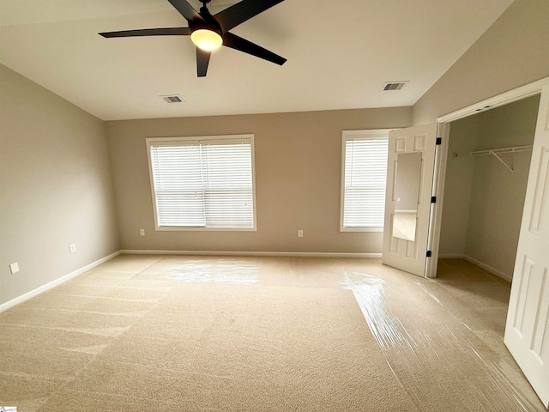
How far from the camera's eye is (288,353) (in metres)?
1.79

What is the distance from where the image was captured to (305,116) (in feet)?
11.5

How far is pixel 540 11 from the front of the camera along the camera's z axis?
4.97 feet

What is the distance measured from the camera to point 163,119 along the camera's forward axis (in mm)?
3732

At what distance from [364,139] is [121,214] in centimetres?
460

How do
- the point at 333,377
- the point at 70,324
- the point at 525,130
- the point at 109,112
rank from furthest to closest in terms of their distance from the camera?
the point at 109,112 → the point at 525,130 → the point at 70,324 → the point at 333,377

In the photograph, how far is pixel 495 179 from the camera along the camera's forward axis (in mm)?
3107

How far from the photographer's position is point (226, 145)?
371 centimetres

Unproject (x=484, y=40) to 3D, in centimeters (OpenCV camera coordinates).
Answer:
(199, -157, 203)

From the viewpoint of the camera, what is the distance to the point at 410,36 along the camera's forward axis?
212cm

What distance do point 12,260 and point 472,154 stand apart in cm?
649

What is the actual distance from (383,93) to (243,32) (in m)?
2.07

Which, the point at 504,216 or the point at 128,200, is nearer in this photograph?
the point at 504,216

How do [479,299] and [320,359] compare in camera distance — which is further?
[479,299]

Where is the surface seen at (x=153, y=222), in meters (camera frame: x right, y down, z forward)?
(-2.30, 0.32, 4.05)

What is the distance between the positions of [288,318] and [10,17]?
3904 mm

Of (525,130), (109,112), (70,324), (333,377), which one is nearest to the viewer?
(333,377)

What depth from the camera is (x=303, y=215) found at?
12.3ft

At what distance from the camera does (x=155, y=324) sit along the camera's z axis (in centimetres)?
216

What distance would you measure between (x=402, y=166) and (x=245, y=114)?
2597mm

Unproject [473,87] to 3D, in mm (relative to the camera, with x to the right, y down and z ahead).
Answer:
(2036, -1209, 2186)

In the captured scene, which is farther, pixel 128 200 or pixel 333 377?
pixel 128 200

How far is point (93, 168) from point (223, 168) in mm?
2166
